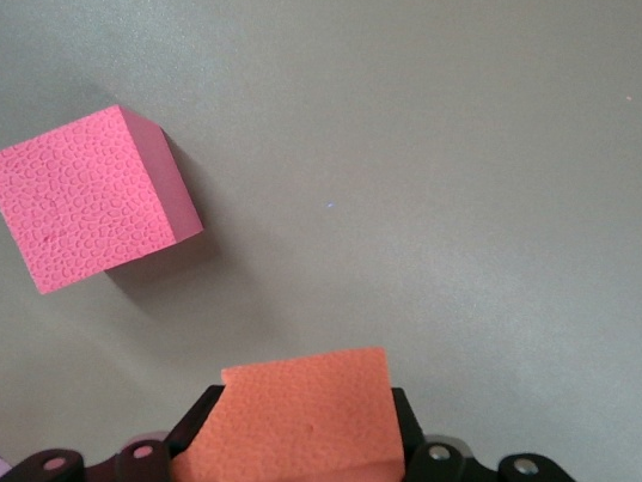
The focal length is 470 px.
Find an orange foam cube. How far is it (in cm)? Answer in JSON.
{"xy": [300, 418], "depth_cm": 12.0}
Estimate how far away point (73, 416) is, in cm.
25.7
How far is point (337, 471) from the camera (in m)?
0.104
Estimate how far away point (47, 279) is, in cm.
18.8
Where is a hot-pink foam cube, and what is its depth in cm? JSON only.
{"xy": [85, 197], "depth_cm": 18.6}
